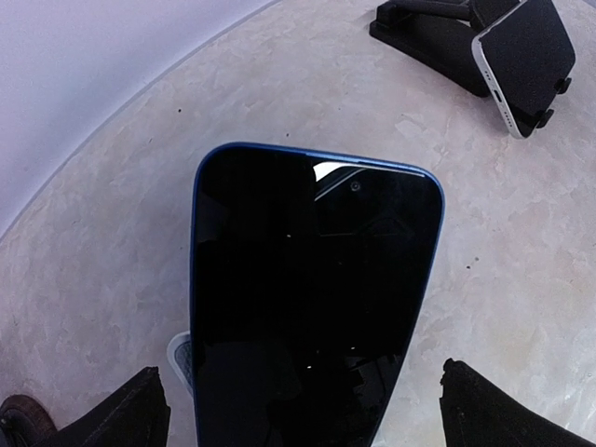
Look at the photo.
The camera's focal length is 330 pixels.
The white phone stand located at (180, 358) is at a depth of 10.7 cm.
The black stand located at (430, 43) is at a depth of 22.0 cm.
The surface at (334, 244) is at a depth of 8.9 cm.
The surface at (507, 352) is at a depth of 13.9 cm.
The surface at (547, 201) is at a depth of 16.6 cm.
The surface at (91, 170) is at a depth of 23.5 cm.
